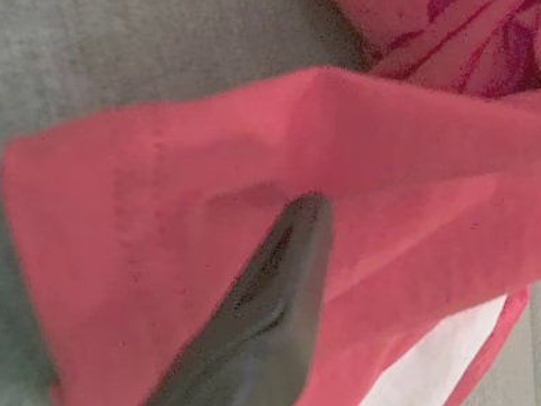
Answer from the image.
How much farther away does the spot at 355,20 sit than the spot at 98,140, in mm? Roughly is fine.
Roughly 60mm.
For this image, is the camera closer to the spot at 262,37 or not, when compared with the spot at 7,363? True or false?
False.
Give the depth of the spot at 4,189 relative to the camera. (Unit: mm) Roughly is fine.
Roughly 109mm.
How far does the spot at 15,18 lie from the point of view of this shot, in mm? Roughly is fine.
Roughly 111mm.
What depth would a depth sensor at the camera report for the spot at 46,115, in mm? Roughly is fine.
Roughly 117mm.
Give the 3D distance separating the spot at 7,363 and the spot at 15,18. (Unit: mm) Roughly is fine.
Roughly 52mm.
